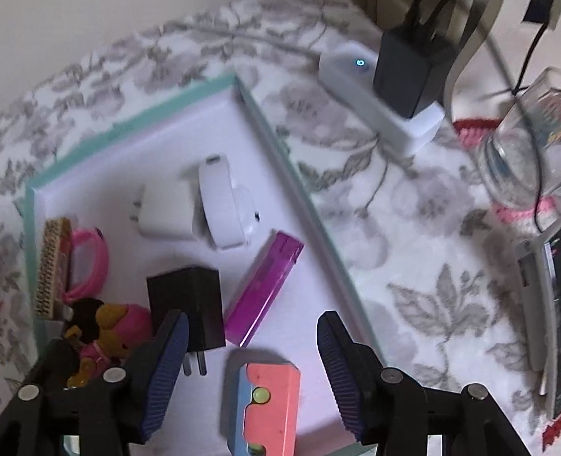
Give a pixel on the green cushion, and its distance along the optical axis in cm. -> No green cushion in this image
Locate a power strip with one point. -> (384, 110)
